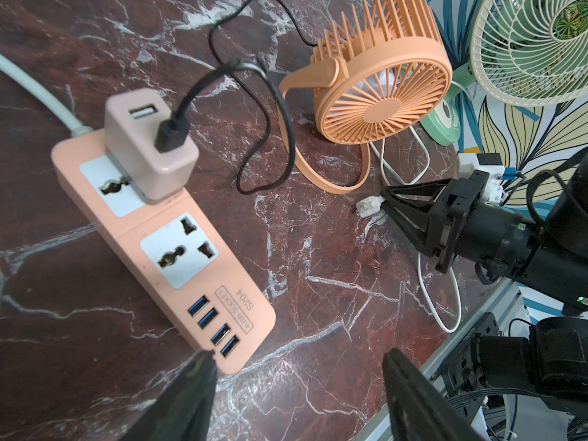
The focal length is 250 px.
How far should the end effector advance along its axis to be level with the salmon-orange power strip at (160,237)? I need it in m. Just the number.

0.066

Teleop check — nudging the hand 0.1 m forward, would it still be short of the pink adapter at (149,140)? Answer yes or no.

no

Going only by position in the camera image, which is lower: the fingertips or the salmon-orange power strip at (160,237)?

the fingertips

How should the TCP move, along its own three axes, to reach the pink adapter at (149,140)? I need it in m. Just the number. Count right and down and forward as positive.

[-0.070, -0.067, 0.057]

